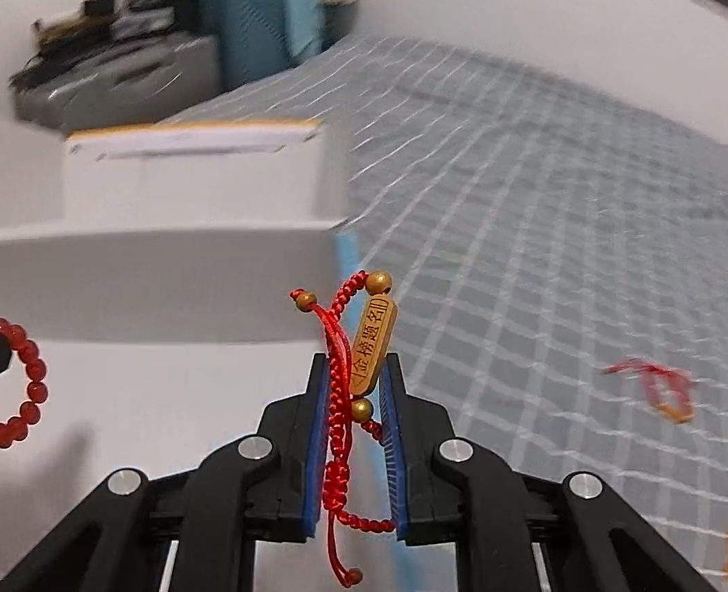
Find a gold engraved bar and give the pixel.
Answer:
(373, 346)

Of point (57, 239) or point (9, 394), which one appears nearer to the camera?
point (57, 239)

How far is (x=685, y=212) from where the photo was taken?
2.110 feet

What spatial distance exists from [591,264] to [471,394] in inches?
11.55

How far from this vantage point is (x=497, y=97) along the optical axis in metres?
0.861

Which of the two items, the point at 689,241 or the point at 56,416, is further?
the point at 689,241

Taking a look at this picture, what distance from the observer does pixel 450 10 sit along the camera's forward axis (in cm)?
97.3

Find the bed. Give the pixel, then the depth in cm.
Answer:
(589,230), 56.5 cm

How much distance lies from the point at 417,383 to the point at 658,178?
746mm

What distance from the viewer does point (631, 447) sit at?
29.8cm

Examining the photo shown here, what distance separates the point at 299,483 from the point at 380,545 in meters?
0.116

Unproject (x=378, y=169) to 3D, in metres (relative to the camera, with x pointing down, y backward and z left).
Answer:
(-0.192, -0.624, -0.022)

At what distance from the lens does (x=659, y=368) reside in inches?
14.36

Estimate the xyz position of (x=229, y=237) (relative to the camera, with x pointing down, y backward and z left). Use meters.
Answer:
(-0.039, -0.276, 0.091)

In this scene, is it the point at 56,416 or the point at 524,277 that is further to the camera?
the point at 524,277

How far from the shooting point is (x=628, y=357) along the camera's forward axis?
1.231 ft

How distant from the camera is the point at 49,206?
1.303ft

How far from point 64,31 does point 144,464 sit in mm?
871

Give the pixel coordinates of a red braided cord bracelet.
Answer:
[338, 435]

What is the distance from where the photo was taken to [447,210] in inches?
21.84
